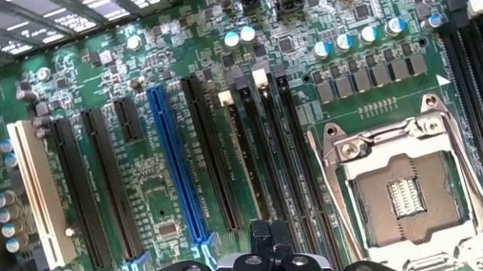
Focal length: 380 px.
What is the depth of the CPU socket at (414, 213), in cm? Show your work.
True size ≈ 8.3 cm
Edge pixels: (389, 125), (430, 270)
Apparent size = √((430 - 389)² + (270 - 125)²) = 151 px
Distance from the camera = focal length · true size / apparent size = 380 · 8.3 / 151 = 20.9 cm
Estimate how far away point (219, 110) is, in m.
0.214
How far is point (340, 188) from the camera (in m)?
0.207
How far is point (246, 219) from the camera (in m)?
0.213
